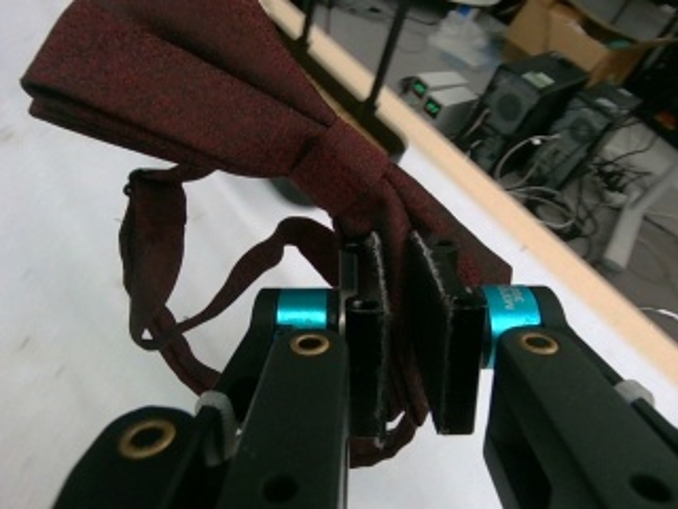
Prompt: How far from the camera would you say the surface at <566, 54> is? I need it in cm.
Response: 208.3 cm

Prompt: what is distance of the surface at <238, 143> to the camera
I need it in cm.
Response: 9.7 cm

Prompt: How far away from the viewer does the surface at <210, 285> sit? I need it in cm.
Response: 24.1 cm

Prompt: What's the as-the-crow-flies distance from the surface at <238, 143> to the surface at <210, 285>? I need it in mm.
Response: 156 mm

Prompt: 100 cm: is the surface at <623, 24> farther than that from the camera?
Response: yep

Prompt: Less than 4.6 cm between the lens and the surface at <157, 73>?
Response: nope

